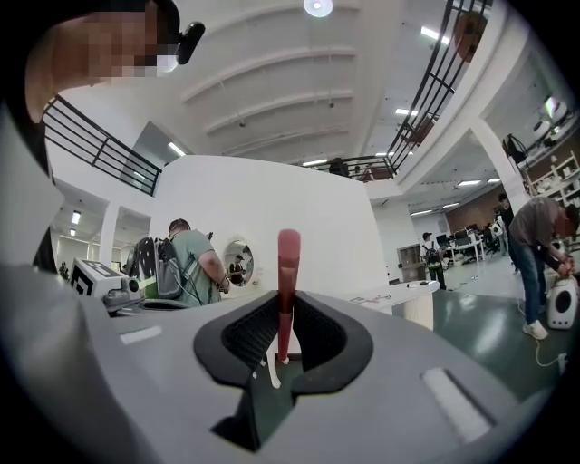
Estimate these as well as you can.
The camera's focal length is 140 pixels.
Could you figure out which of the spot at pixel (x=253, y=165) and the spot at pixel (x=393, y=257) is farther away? spot at pixel (x=393, y=257)
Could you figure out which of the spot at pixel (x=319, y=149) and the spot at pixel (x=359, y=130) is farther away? spot at pixel (x=319, y=149)
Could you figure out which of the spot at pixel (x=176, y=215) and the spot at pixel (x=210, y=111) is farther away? spot at pixel (x=210, y=111)
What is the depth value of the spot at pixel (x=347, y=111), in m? 4.0
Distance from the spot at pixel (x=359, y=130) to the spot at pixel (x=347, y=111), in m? 0.9
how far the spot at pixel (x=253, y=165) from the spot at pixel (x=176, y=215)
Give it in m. 1.7
